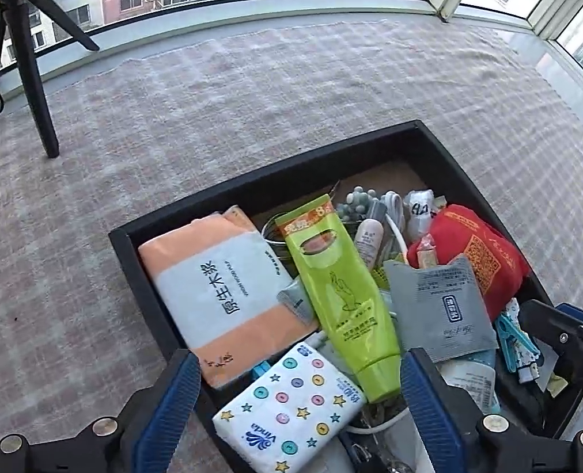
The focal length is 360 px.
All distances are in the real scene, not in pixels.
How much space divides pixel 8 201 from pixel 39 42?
240 mm

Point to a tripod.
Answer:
(26, 53)

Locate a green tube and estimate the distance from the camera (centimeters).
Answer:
(343, 294), 22.4 centimeters

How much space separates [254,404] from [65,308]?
0.561 ft

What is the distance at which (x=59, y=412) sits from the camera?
19.7 cm

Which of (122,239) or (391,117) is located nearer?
(122,239)

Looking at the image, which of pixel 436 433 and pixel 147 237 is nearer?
pixel 436 433

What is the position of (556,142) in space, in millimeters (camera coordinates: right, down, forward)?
(508, -191, 530)

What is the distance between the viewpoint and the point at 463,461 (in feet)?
0.195

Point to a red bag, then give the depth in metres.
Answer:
[475,254], 0.247 metres

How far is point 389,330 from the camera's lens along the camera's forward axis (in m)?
0.201

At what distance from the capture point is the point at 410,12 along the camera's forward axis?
23.65 inches

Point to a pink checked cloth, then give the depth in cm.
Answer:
[135,128], 32.1 cm

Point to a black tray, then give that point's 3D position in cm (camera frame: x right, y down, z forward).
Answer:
(250,182), at (-3.1, -4.2, 27.1)

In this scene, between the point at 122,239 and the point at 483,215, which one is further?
the point at 483,215

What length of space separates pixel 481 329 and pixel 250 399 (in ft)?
0.500

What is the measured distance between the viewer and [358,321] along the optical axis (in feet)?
0.688

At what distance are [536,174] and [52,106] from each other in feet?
2.181

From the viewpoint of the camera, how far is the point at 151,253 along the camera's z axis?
8.88 inches

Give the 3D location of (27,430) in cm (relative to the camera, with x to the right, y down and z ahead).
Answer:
(-20.2, 14.2, 18.2)

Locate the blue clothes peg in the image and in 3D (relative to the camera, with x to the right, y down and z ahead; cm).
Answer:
(518,344), at (19.5, 9.1, 24.9)

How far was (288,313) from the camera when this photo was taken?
0.743 ft

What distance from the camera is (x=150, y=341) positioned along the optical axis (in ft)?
0.789
